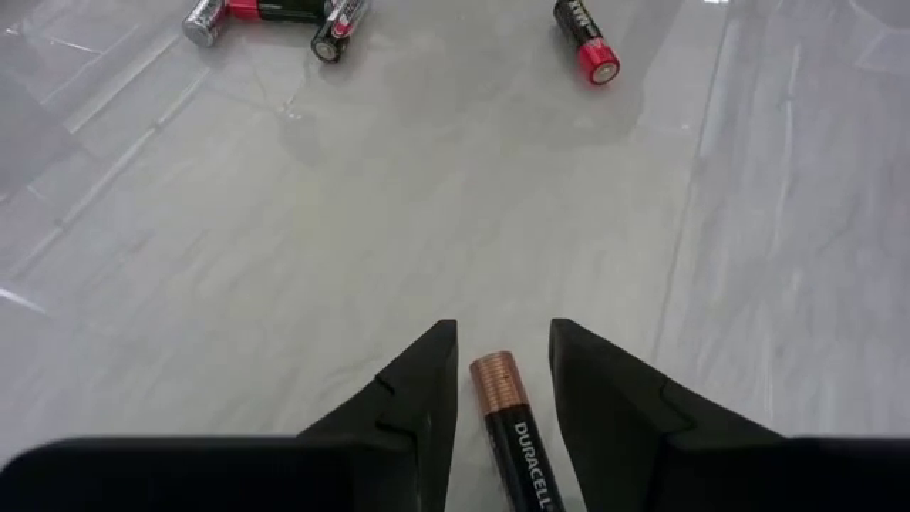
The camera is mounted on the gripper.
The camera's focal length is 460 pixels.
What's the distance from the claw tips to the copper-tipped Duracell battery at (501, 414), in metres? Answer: 0.03
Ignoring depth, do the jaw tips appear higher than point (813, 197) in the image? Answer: no
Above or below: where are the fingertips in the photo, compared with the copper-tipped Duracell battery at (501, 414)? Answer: above
